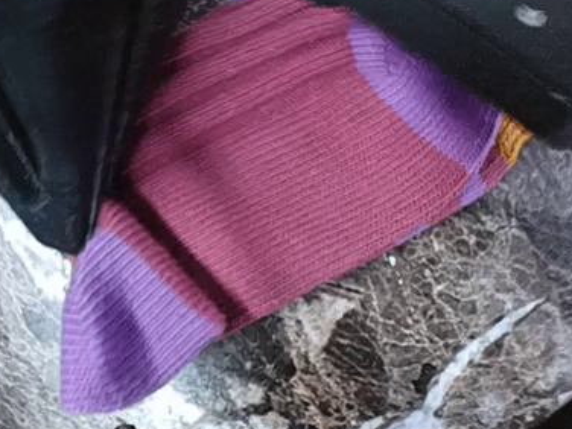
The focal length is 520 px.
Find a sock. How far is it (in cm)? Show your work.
Location: (303, 146)
Edge pixels: (172, 64), (308, 291)
Apparent size = √((308 - 172)² + (291 - 64)²) = 265 px
True size ≈ 6.8 cm
Depth = focal length · true size / apparent size = 520 · 6.8 / 265 = 13.3 cm
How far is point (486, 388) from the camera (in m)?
0.128
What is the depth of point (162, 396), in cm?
14.1
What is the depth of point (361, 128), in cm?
12.3
